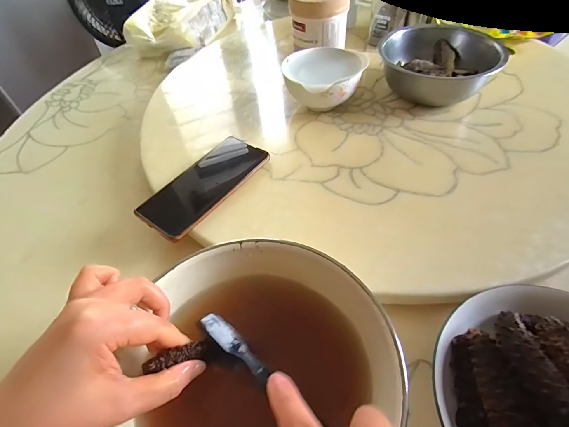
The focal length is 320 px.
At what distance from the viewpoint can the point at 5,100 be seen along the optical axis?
3.207 feet

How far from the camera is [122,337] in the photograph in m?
0.20

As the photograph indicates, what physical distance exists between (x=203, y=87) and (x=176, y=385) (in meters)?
0.54

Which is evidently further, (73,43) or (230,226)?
(73,43)

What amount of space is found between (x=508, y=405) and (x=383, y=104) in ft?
1.26

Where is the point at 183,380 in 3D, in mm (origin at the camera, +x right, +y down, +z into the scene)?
(-67, 111, 214)

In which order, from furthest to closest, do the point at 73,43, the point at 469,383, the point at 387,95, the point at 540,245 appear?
1. the point at 73,43
2. the point at 387,95
3. the point at 540,245
4. the point at 469,383

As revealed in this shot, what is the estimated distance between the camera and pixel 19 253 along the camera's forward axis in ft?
1.26

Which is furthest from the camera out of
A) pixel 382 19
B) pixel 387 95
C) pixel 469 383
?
pixel 382 19

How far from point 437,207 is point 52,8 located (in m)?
1.32

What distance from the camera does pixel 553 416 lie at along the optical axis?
20.1cm

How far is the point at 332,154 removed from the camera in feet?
1.33

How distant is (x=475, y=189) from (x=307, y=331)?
0.24 m

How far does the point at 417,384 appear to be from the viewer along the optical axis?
275 mm

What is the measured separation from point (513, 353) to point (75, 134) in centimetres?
64.8

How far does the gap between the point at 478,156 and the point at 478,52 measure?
6.11 inches

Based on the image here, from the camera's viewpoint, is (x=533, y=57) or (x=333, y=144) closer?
(x=333, y=144)

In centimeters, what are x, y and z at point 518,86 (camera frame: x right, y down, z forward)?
(33.9, -18.4, 46.8)

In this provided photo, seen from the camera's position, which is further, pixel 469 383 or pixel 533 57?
pixel 533 57

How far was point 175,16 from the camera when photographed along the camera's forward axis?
0.68m

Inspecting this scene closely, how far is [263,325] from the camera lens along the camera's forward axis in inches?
11.27

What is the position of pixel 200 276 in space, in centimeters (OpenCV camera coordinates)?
(-7.3, 5.5, 28.1)

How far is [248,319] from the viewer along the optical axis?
0.944ft
